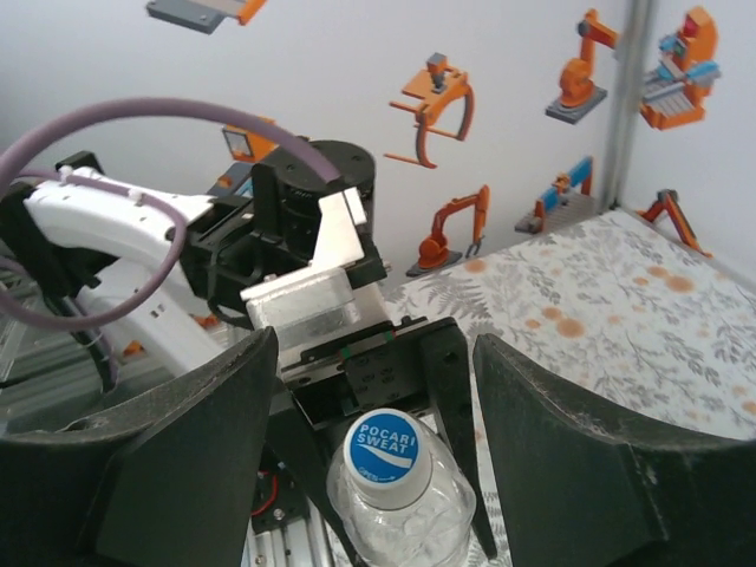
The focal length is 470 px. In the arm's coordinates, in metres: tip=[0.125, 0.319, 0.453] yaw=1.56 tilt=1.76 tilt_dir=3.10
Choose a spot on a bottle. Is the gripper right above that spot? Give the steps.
Bottle: pixel (399, 493)
Spot straight below the gripper: (390, 402)
Gap right in the image ≈ 0.001 m
Gap up in the image ≈ -0.029 m
Image right, in the arm's axes = (cos(yaw), sin(yaw)) = (cos(1.56), sin(1.56)) = (0.011, 1.000)
Image up, in the arm's axes = (-sin(yaw), cos(yaw)) = (-1.000, 0.011)
Move = gap right · image right + gap up · image up = 0.001 · (0.011, 1.000) + (-0.029) · (-1.000, 0.011) = (0.029, 0.001) m
Goal = tip + move = (0.125, 0.319) + (0.029, 0.001) = (0.154, 0.320) m
Length of the move = √(0.029² + 0.001²) = 0.029 m
Lined up (within 0.02 m)? 0.029 ≥ 0.02, so no
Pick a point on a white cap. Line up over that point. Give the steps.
White cap: pixel (386, 455)
Spot straight below the gripper: (390, 402)
Gap right in the image ≈ -0.002 m
Gap up in the image ≈ -0.019 m
Image right, in the arm's axes = (cos(yaw), sin(yaw)) = (cos(1.56), sin(1.56)) = (0.011, 1.000)
Image up, in the arm's axes = (-sin(yaw), cos(yaw)) = (-1.000, 0.011)
Move = gap right · image right + gap up · image up = -0.002 · (0.011, 1.000) + (-0.019) · (-1.000, 0.011) = (0.019, -0.002) m
Goal = tip + move = (0.125, 0.319) + (0.019, -0.002) = (0.144, 0.317) m
Length of the move = √(0.019² + (-0.002)²) = 0.019 m
Lined up already (within 0.02 m)? 0.019 < 0.02, so yes
